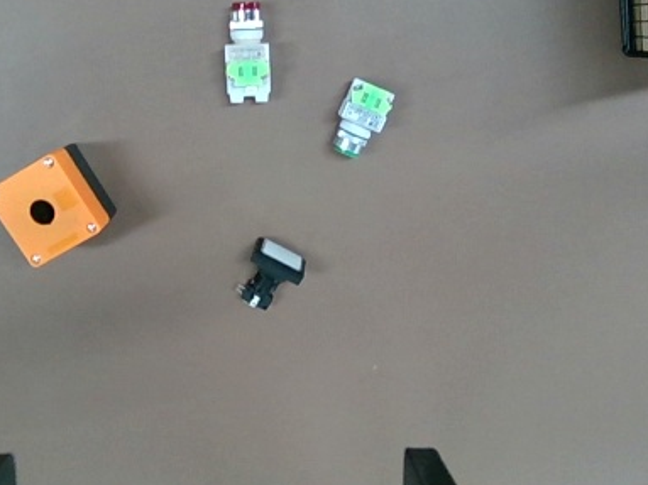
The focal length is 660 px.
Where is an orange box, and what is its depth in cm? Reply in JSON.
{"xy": [53, 207], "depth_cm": 54.5}
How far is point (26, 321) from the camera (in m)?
0.643
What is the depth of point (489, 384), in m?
0.651
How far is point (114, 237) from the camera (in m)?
0.619
